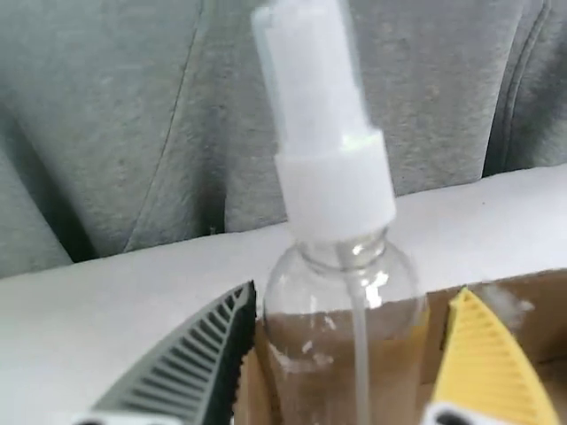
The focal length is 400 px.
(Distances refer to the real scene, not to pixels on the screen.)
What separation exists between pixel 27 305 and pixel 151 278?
80 millimetres

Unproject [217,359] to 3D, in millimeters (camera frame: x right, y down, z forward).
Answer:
(-16, 33, 91)

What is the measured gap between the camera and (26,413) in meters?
0.197

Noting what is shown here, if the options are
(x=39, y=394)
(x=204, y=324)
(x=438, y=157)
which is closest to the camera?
(x=204, y=324)

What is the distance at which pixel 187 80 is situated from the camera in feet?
0.779

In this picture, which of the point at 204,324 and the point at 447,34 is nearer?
the point at 204,324

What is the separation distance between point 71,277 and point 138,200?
69mm

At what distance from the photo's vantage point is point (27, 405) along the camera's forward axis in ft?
0.659

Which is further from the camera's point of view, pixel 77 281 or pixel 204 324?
pixel 77 281

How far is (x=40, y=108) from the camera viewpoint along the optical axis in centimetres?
23.5

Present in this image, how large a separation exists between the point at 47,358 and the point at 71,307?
35mm

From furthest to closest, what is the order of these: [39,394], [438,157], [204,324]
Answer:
[438,157]
[39,394]
[204,324]

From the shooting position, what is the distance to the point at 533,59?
10.95 inches

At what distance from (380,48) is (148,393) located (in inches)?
8.88

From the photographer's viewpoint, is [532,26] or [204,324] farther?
[532,26]

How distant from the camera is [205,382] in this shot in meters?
0.086

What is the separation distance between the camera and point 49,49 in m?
0.216

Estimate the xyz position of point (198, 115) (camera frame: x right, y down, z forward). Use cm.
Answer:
(-5.5, -6.2, 25.2)

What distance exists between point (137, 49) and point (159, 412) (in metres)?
0.204

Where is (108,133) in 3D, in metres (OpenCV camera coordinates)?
(-0.110, -0.050, 0.249)

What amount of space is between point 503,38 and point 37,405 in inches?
13.26

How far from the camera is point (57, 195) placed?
26.9 centimetres

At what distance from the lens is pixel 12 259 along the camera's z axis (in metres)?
0.270
